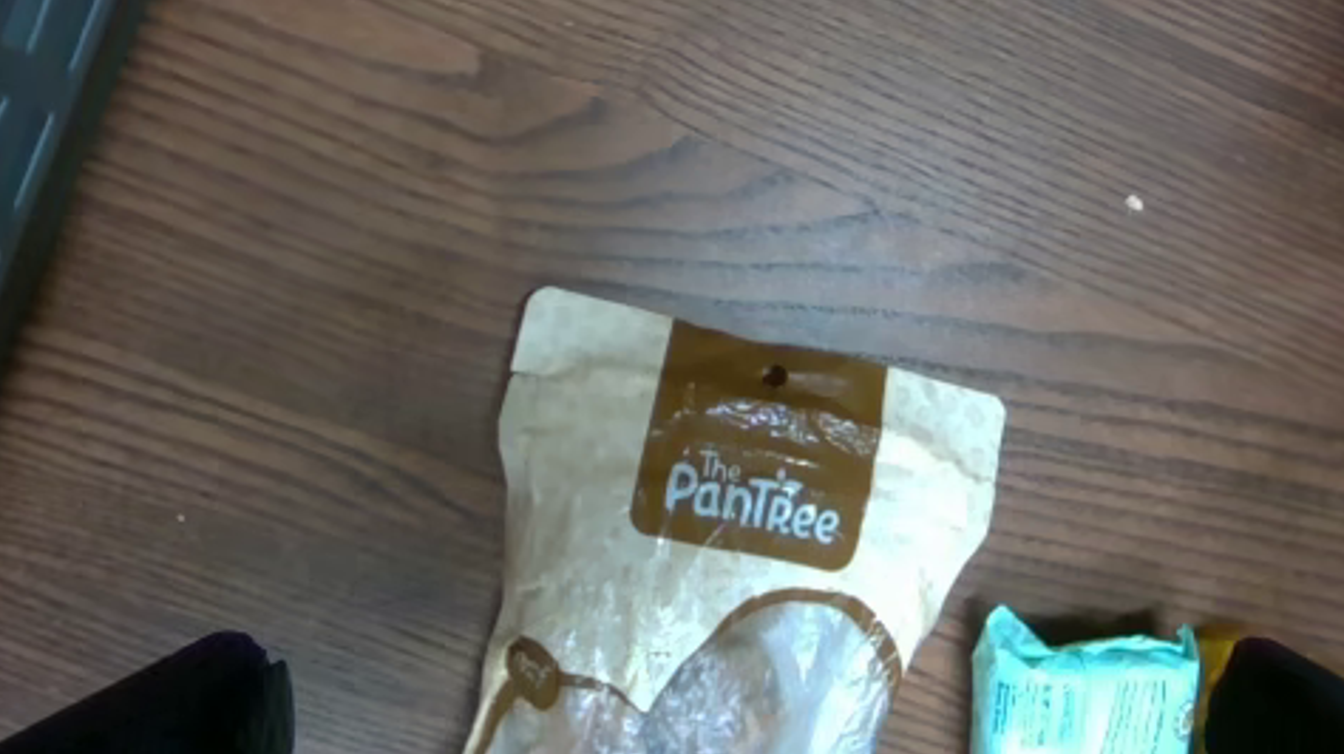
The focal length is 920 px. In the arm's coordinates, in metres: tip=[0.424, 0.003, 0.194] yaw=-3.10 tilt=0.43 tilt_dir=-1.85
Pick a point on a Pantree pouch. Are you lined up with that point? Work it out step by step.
Pantree pouch: at (752, 480)
Going straight down, the gripper lands at: (631, 452)
Gap right in the image ≈ 0.036 m
Gap up in the image ≈ -0.008 m
Image right, in the arm's axes = (cos(yaw), sin(yaw)) = (cos(-3.10), sin(-3.10)) = (-0.999, -0.042)
Image up, in the arm's axes = (-sin(yaw), cos(yaw)) = (0.042, -0.999)
Move = gap right · image right + gap up · image up = 0.036 · (-0.999, -0.042) + (-0.008) · (0.042, -0.999) = (-0.036, 0.006) m
Goal = tip + move = (0.424, 0.003) + (-0.036, 0.006) = (0.388, 0.009) m
Length of the move = √((-0.036)² + 0.006²) = 0.036 m
Lined up (within 0.02 m)? 0.036 ≥ 0.02, so no
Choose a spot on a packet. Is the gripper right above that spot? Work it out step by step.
Packet: at (1087, 707)
Going straight down, the gripper lands at: (631, 452)
Gap right in the image ≈ 0.144 m
Gap up in the image ≈ -0.082 m
Image right, in the arm's axes = (cos(yaw), sin(yaw)) = (cos(-3.10), sin(-3.10)) = (-0.999, -0.042)
Image up, in the arm's axes = (-sin(yaw), cos(yaw)) = (0.042, -0.999)
Move = gap right · image right + gap up · image up = 0.144 · (-0.999, -0.042) + (-0.082) · (0.042, -0.999) = (-0.147, 0.076) m
Goal = tip + move = (0.424, 0.003) + (-0.147, 0.076) = (0.277, 0.079) m
Length of the move = √((-0.147)² + 0.076²) = 0.165 m
Lined up (within 0.02 m)? 0.165 ≥ 0.02, so no
